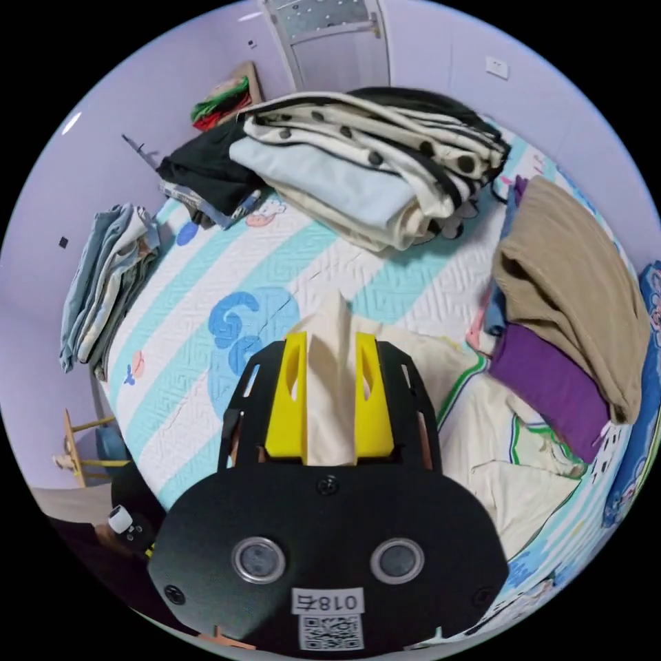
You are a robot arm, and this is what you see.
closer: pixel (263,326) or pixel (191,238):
Pixel (263,326).
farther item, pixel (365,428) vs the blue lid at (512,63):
Not in view.
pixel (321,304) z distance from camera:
23 cm.
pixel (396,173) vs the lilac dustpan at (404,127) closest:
No lilac dustpan visible.
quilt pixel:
(275,255)
